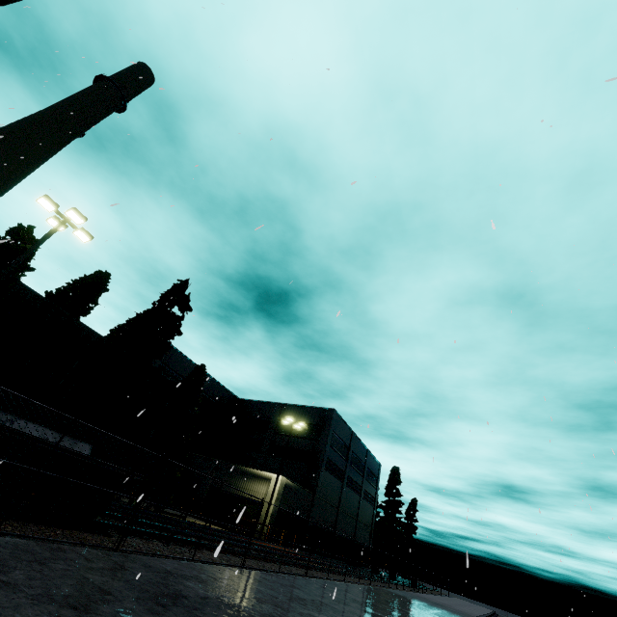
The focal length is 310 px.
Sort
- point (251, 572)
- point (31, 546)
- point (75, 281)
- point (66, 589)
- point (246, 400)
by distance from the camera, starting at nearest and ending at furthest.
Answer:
point (66, 589), point (31, 546), point (251, 572), point (75, 281), point (246, 400)

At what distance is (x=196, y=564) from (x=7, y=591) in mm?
6051

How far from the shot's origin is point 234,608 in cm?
558

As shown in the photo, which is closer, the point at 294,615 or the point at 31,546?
the point at 31,546

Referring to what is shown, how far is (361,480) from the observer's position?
4772 centimetres

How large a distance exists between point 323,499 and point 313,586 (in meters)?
27.5

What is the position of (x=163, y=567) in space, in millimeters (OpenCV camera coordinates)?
(-3189, 5690, 6781)

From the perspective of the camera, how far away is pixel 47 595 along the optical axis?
3.67 m

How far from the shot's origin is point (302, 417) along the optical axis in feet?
136

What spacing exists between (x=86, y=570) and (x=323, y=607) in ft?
20.9

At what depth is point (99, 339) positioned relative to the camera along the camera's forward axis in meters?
8.32

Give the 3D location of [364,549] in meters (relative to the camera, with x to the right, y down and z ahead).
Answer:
(6.92, 29.65, 37.88)

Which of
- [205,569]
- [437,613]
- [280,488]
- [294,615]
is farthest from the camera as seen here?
[280,488]

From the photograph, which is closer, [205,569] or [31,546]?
[31,546]

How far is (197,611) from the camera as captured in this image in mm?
4801

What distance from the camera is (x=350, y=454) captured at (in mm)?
44000

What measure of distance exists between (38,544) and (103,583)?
1873 millimetres

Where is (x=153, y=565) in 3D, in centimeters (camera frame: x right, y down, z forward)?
(-334, 555, 667)

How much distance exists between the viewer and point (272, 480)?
29.1m

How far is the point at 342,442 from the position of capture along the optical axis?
4238cm

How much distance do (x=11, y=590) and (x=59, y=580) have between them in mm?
875

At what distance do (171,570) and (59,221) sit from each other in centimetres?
1530

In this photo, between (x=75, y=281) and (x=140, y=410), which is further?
(x=75, y=281)
